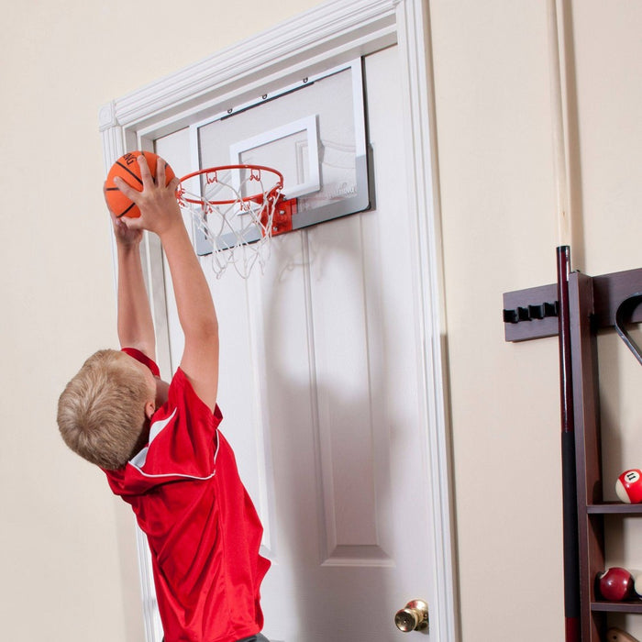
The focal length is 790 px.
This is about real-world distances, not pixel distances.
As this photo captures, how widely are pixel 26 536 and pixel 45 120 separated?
133cm

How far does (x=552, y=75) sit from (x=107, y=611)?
6.22 ft

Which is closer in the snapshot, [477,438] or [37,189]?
[477,438]

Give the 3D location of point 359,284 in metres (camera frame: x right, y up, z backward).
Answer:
(0.09, 0.08, -1.84)

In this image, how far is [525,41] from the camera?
1499mm

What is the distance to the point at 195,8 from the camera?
209 centimetres

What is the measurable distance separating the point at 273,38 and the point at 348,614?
4.48 ft

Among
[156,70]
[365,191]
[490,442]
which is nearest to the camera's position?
[490,442]

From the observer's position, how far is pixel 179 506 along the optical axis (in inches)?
56.4

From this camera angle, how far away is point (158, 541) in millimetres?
1496

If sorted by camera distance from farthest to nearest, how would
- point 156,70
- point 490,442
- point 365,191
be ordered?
point 156,70 > point 365,191 > point 490,442

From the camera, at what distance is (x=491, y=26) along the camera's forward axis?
1.55 metres

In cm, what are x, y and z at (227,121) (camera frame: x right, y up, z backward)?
(-25, 53, -210)

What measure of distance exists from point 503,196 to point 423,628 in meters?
0.92

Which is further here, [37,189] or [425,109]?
[37,189]

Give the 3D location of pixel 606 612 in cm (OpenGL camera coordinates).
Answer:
(48, -49, -134)

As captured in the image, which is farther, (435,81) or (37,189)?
(37,189)

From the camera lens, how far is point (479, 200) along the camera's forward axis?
5.10 feet

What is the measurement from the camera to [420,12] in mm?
1619

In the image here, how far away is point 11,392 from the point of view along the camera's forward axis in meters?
2.61

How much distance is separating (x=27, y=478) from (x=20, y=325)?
496mm

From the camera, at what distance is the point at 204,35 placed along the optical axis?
207 centimetres

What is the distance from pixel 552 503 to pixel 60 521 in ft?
5.30
